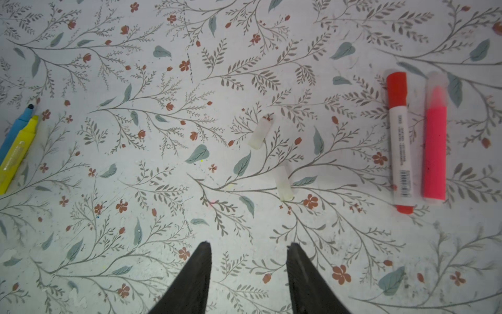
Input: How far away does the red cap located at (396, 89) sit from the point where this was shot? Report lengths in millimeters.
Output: 199 mm
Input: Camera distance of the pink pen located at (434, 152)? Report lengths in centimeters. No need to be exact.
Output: 18 cm
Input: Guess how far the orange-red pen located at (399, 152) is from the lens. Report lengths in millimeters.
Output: 194 mm
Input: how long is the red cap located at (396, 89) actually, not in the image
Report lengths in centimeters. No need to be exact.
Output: 4 cm
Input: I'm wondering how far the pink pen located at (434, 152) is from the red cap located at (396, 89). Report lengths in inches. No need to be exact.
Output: 3 in
